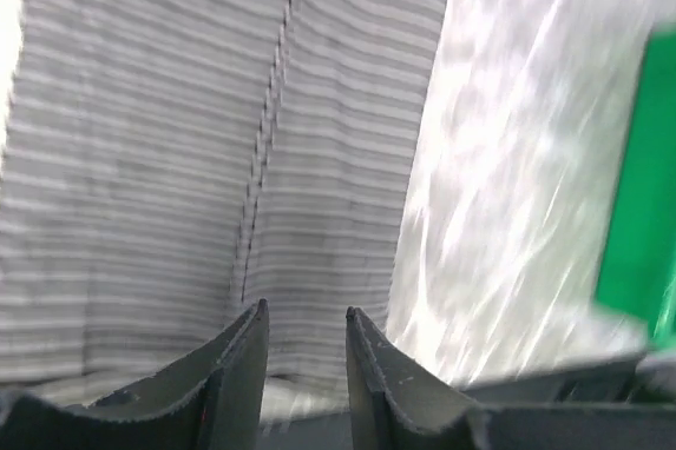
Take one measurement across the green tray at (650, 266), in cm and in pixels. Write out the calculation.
Real size ≈ 22.2 cm
Edges: (649, 39), (649, 335)
Apparent size = 335 − 39 = 296 px
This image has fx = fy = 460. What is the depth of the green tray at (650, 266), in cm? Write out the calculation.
Depth = focal length × real size / apparent size = 460 × 22.2 / 296 = 34.5 cm
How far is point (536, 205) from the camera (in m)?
0.330
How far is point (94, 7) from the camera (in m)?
0.186
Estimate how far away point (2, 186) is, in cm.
18.5
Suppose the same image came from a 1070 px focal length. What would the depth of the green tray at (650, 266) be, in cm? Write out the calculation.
Depth = focal length × real size / apparent size = 1070 × 22.2 / 296 = 80.2 cm
